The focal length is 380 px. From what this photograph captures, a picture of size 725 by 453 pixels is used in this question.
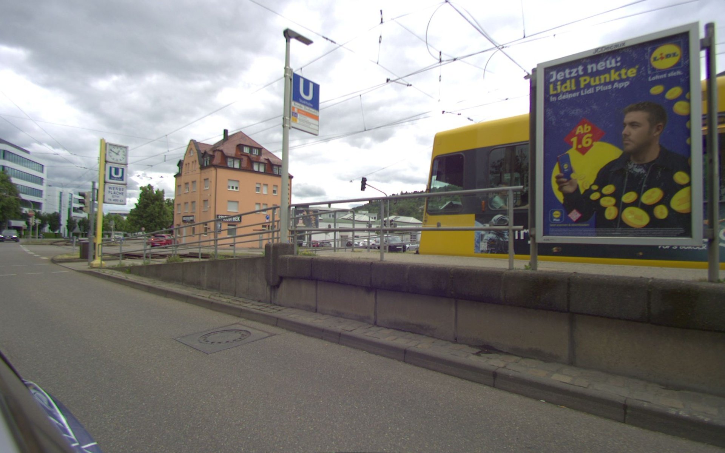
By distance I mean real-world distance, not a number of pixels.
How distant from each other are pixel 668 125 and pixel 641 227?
88 cm

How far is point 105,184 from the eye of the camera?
47.3 feet

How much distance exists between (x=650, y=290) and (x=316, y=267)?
4.08 m

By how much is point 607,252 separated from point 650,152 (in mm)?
2618

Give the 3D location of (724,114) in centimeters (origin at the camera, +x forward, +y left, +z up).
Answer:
(305, -297, 87)

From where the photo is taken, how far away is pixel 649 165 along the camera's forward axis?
3.33 m

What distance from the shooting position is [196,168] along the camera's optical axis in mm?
59861

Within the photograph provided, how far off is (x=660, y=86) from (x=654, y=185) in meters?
0.86

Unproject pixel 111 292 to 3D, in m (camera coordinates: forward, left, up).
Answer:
(8.58, 5.59, -1.49)

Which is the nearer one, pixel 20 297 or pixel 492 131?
pixel 492 131

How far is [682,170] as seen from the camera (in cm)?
319

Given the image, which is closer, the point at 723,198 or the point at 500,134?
the point at 723,198

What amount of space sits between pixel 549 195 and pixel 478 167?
3119 millimetres

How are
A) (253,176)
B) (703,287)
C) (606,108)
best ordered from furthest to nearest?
1. (253,176)
2. (606,108)
3. (703,287)

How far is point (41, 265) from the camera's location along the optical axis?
15144 millimetres

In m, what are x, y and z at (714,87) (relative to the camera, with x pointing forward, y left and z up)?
(3.10, -2.94, 1.10)

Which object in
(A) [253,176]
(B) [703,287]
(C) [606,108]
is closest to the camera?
(B) [703,287]

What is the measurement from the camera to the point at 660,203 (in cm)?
325

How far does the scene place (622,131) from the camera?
11.4ft

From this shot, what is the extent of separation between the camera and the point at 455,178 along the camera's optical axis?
832cm

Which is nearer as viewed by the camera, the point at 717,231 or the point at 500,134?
the point at 717,231

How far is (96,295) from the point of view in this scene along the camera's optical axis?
26.8 ft

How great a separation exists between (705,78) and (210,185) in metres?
58.2
